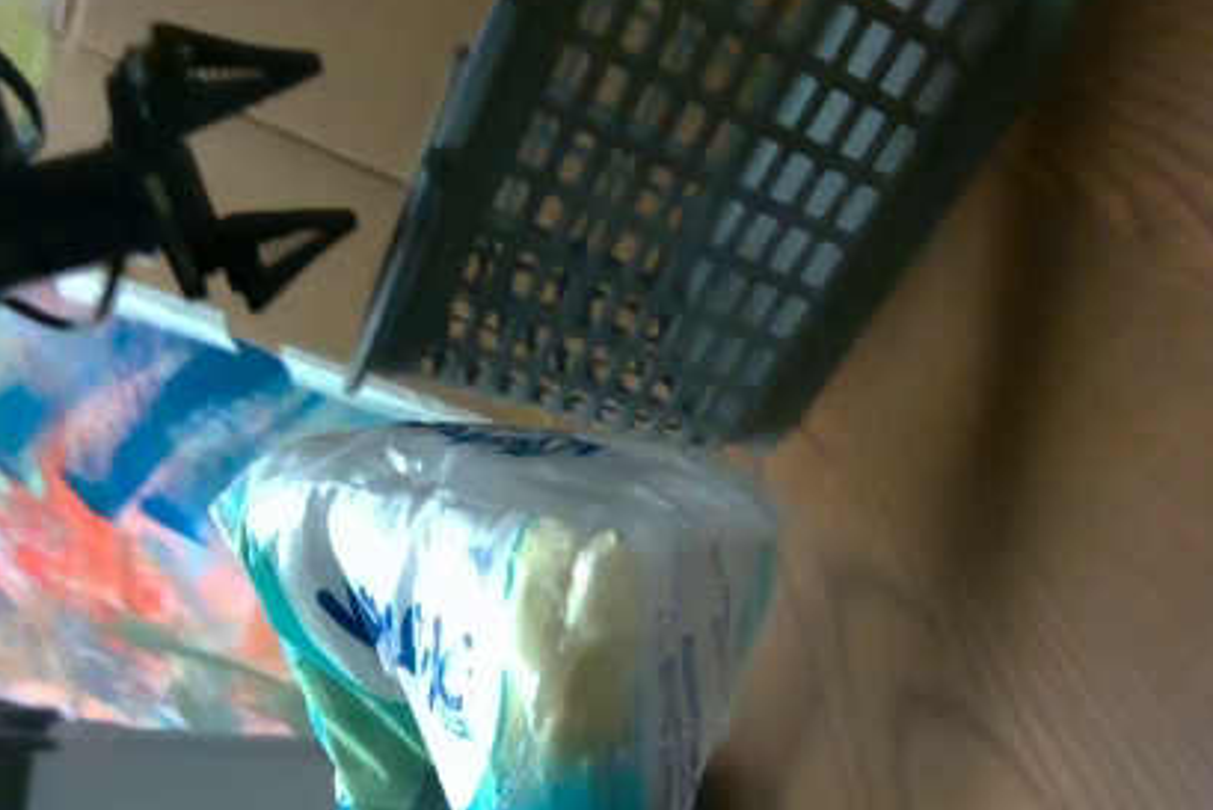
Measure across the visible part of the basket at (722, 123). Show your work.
Physical span ≈ 28.5 cm
Edge pixels: (436, 123), (937, 216)
Apparent span = sqrt((937 - 436)^2 + (216 - 123)^2) = 510 px
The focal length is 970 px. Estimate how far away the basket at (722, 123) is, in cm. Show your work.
Depth = focal length * physical span / apparent span = 970 * 28.5 / 510 = 54.2 cm
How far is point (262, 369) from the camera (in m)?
1.005
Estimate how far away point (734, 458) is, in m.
0.694
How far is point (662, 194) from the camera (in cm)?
51.6
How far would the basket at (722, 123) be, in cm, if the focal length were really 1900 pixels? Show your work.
Depth = focal length * physical span / apparent span = 1900 * 28.5 / 510 = 106.2 cm
